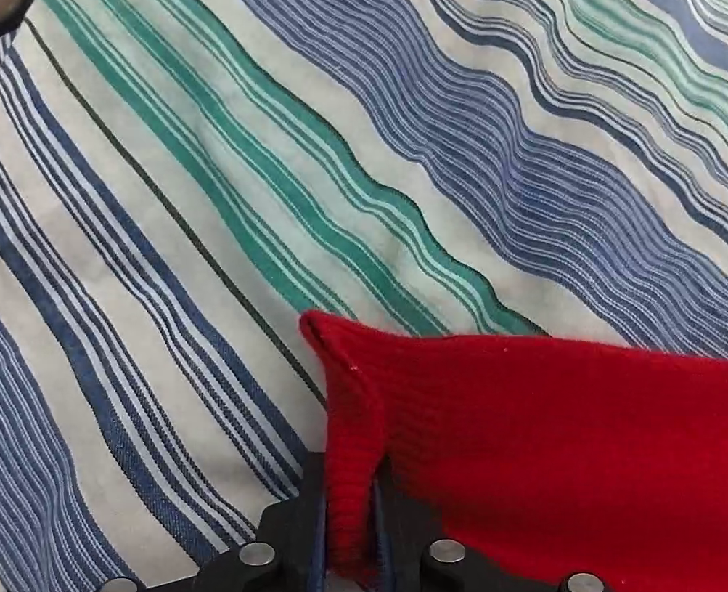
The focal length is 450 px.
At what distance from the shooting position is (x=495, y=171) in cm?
13.9

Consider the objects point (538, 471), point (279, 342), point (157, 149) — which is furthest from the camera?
point (157, 149)

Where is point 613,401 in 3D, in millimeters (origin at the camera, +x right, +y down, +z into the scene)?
(57, 22, 88)

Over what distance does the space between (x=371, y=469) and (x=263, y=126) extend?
115mm

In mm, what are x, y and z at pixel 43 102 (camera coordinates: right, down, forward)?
(-125, -83, 133)

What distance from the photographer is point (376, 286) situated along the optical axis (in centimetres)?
12.2

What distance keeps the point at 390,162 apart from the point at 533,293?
6.1 cm

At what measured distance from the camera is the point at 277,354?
11.3cm

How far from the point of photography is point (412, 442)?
0.096 meters

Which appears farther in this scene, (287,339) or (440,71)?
(440,71)

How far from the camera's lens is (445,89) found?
0.502 ft

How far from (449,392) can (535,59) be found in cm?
14.7

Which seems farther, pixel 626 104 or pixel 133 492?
pixel 626 104

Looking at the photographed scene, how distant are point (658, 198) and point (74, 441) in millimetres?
196

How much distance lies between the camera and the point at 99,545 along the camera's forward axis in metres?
0.084

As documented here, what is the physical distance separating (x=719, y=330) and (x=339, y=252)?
0.384ft

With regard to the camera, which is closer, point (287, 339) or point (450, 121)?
point (287, 339)

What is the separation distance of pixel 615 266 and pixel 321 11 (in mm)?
144

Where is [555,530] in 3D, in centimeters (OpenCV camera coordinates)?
(4.4, 5.1, 8.4)

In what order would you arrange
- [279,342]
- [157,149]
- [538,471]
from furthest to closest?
[157,149]
[279,342]
[538,471]

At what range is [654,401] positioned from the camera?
0.086 metres

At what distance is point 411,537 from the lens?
0.072m

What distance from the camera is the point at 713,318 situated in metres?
0.104
